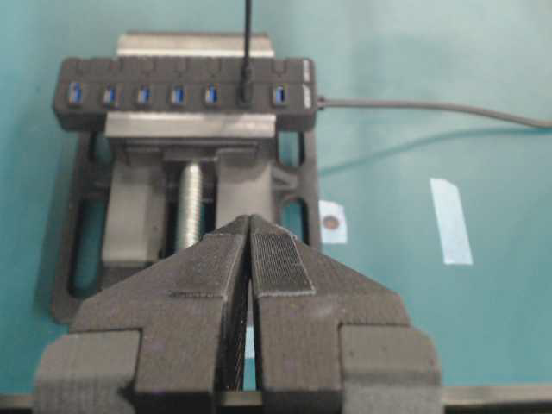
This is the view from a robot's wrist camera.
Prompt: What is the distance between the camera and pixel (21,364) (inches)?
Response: 12.1 in.

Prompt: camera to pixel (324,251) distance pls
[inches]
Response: 13.7 in.

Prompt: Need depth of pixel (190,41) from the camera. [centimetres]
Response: 35.9 cm.

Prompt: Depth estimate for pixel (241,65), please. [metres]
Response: 0.337 m.

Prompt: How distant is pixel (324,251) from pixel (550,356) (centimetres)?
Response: 14.6 cm.

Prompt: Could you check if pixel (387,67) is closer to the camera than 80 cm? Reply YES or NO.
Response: YES.

